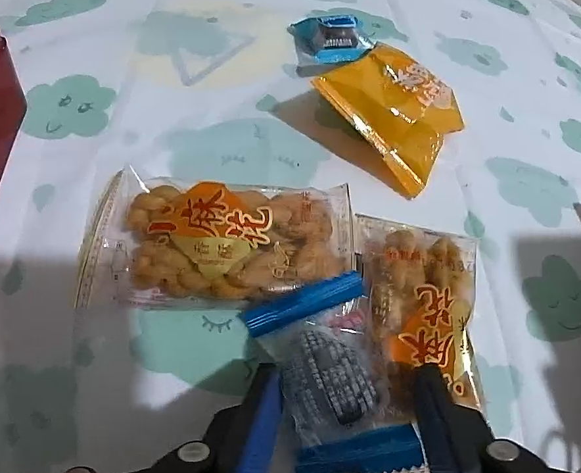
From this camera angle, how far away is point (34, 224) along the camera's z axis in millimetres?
145

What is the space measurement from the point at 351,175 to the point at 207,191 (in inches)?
2.79

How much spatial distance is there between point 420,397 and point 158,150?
0.143 metres

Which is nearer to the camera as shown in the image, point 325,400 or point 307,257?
point 325,400

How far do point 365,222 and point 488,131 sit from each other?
0.119 metres

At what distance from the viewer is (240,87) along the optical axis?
197 millimetres

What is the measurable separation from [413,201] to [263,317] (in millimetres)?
91

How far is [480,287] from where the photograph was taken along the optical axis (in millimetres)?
161

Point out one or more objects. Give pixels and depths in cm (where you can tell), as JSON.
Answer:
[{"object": "small blue candy", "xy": [327, 39], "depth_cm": 19.9}, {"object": "blue-ended clear snack packet", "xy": [334, 384]}, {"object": "yellow packet", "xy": [393, 106], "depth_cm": 17.0}]

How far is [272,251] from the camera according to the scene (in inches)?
5.20

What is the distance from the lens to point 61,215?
5.86 inches

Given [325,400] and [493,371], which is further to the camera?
[493,371]

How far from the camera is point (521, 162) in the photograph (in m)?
0.207

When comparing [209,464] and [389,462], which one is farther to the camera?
[389,462]

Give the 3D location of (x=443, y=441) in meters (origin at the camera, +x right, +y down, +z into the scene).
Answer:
(0.033, 0.045, 0.076)

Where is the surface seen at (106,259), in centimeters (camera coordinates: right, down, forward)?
(-7.0, 0.7, 14.3)

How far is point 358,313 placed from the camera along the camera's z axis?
129 millimetres

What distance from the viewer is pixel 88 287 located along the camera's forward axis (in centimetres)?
13.7
